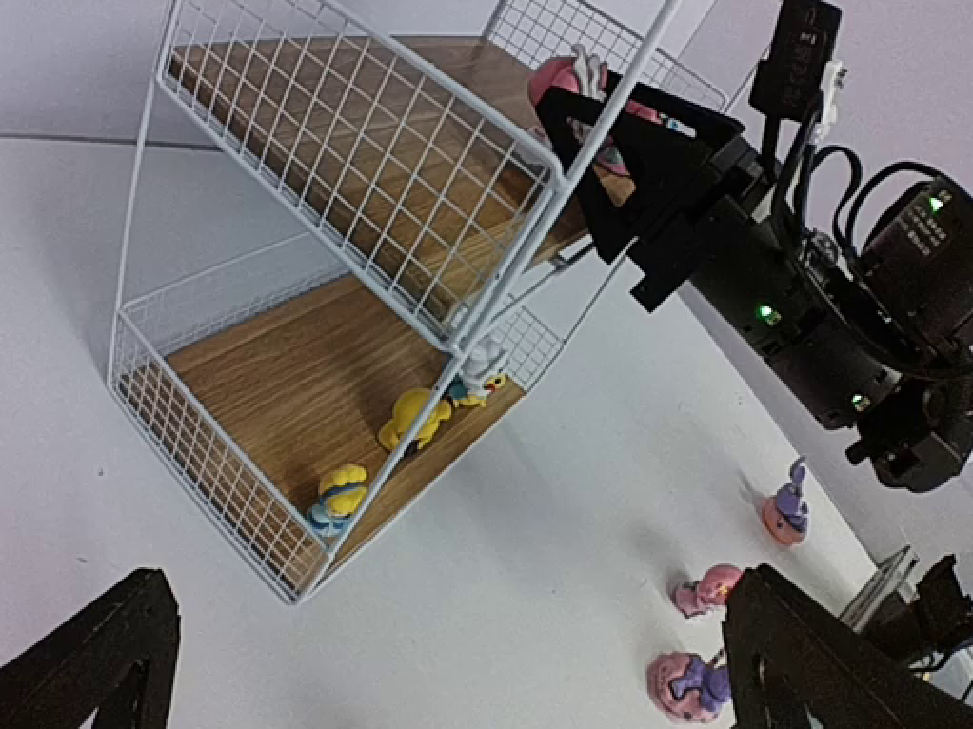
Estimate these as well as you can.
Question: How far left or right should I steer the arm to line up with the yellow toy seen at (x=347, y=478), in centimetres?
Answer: 6.3 cm left

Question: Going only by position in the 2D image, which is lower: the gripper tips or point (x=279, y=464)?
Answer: the gripper tips

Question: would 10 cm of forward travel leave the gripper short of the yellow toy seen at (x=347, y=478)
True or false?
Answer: true

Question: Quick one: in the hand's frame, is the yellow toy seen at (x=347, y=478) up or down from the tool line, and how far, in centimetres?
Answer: 17.4 cm down

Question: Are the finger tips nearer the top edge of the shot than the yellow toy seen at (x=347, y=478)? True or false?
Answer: false

